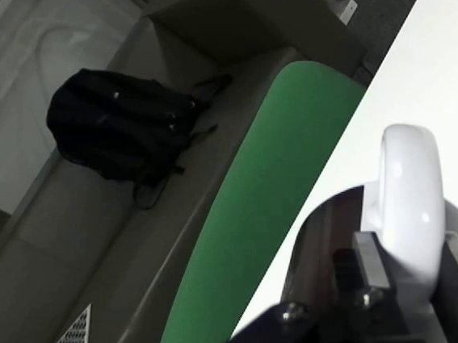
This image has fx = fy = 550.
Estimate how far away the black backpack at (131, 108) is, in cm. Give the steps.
Physical size ≈ 46.4 cm
Endpoints: (74, 75), (191, 144)
Apparent size = √((191 − 74)² + (144 − 75)²) = 136 px
Distance = focal length × physical size / apparent size = 550 × 46.4 / 136 = 187.6 cm
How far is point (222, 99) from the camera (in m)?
1.741
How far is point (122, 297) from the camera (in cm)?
151.5
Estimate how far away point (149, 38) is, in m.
1.928
